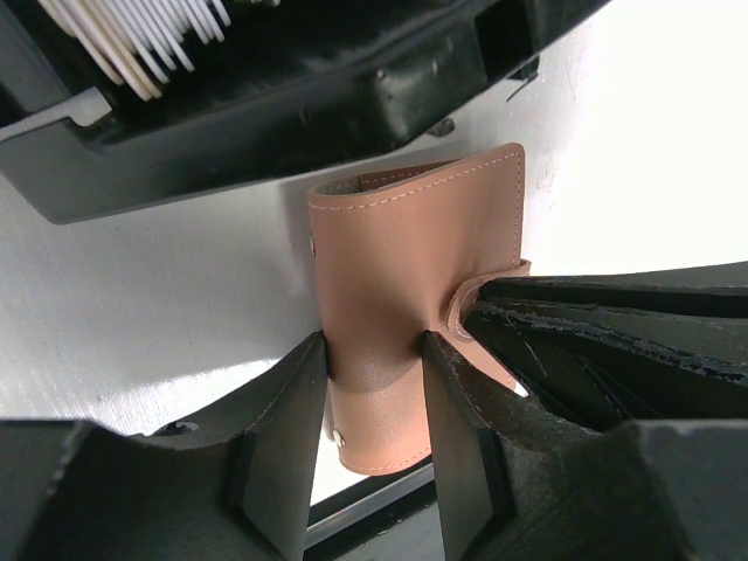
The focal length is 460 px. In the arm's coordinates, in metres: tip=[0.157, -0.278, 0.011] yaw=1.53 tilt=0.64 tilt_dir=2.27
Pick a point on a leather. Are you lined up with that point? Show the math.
Leather: at (411, 239)
Where the gripper would land if it went straight down: (373, 340)
Error right in the image ≈ 0.008 m
Error up in the image ≈ 0.036 m
Image right, in the arm's axes = (cos(yaw), sin(yaw)) = (cos(1.53), sin(1.53)) = (0.041, 0.999)
Image up, in the arm's axes = (-sin(yaw), cos(yaw)) = (-0.999, 0.041)
Move = error right × image right + error up × image up = 0.008 × (0.041, 0.999) + 0.036 × (-0.999, 0.041) = (-0.036, 0.009) m
Target = tip + move = (0.157, -0.278) + (-0.036, 0.009) = (0.121, -0.269) m
Distance to move = √((-0.036)² + 0.009²) = 0.037 m
Lined up (within 0.02 m)? 0.037 ≥ 0.02, so no
